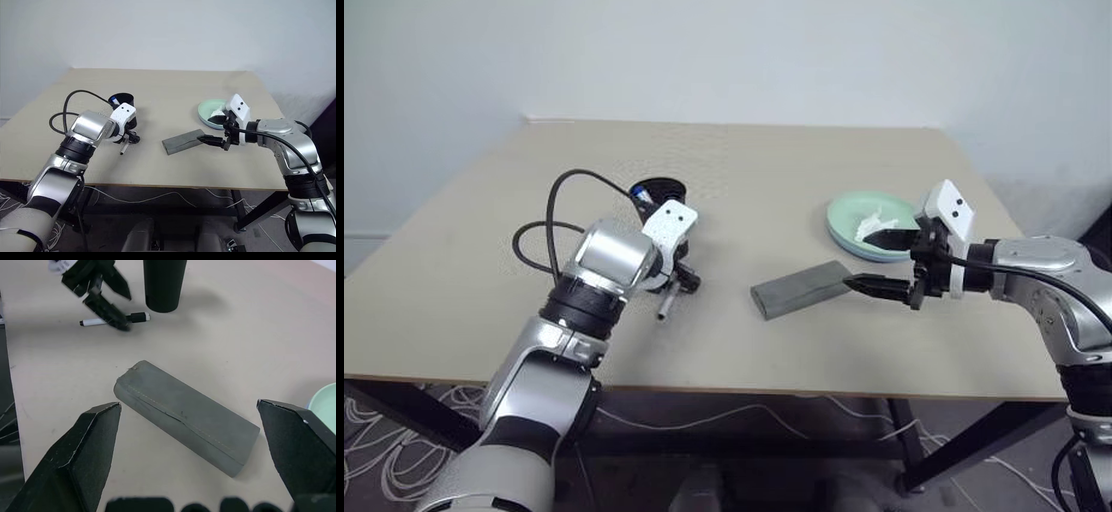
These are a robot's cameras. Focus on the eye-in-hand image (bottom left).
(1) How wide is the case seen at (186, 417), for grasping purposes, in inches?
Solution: approximately 2.2 inches
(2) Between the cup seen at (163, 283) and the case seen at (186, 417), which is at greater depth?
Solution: the cup
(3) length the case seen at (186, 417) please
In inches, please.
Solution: approximately 6.2 inches
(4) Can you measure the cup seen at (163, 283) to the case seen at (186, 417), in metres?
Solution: approximately 0.209 metres
